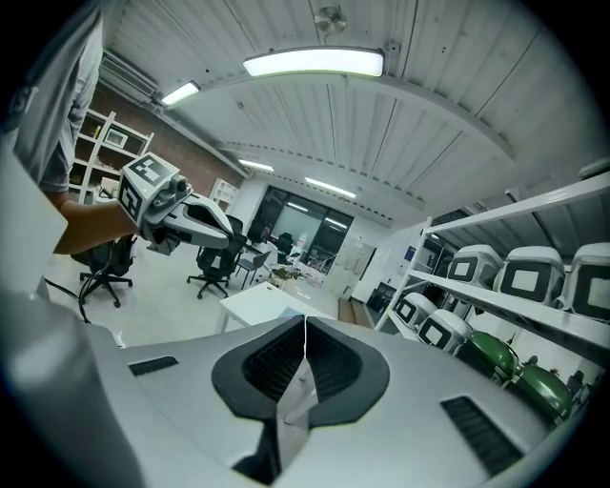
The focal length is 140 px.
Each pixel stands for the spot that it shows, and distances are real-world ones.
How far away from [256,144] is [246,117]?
3.349 ft

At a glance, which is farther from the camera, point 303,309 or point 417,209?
point 417,209

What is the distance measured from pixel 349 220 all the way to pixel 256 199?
11.103 ft

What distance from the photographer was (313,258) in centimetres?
482.1

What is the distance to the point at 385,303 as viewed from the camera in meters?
3.512

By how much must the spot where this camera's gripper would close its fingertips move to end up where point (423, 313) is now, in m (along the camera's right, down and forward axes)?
(0.865, 0.430, 0.710)

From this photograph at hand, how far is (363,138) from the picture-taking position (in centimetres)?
167.8

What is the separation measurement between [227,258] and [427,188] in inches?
128.07

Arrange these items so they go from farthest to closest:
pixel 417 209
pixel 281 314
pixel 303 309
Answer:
pixel 417 209 → pixel 303 309 → pixel 281 314

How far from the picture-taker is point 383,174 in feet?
7.424

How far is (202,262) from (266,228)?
3578mm

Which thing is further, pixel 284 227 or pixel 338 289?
pixel 284 227

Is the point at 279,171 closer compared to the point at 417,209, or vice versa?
the point at 417,209

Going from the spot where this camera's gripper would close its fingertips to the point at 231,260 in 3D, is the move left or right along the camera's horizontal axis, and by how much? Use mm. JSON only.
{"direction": "left", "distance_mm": 977}

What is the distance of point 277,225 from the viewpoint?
515.5 centimetres

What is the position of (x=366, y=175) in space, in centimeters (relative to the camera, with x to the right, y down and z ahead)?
(120.8, -139.9, 256.1)

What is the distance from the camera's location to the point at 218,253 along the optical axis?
164.2 cm

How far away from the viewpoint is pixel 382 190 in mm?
2478

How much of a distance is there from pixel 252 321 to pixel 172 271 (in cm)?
204.7

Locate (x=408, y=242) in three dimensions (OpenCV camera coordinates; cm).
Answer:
(325.9, -12.5, 399.9)

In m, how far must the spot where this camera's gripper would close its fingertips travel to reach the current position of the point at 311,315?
1.107

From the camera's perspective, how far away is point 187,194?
8.32 inches

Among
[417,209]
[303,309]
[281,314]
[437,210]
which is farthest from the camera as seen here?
[417,209]

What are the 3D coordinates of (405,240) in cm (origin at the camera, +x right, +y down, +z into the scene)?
(316.1, -18.5, 402.0)

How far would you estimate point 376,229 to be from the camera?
4.233m

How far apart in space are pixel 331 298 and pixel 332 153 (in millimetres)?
3544

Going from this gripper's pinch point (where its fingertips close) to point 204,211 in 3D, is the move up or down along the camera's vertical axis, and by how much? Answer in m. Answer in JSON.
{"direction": "up", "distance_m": 0.113}
